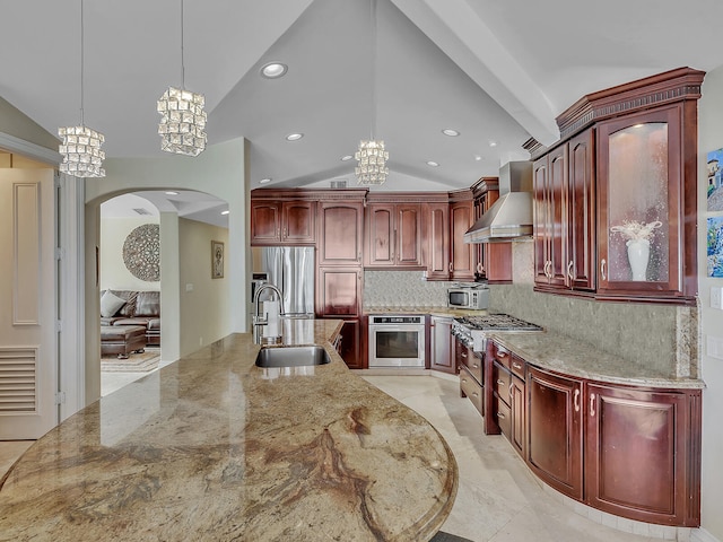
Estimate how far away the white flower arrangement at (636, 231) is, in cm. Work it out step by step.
Edge pixels: (610, 228), (660, 227)
True span ≈ 28.3 cm
Apparent span = √((660 − 610)² + (228 − 227)²) = 50 px
Focal length ≈ 410 px
Depth = focal length × true span / apparent span = 410 × 28.3 / 50 = 232.1 cm
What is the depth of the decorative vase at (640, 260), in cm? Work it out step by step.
Edge pixels: (637, 239), (641, 281)
True span ≈ 23.8 cm
Apparent span = √((641 − 637)² + (281 − 239)²) = 42 px
Depth = focal length × true span / apparent span = 410 × 23.8 / 42 = 232.3 cm
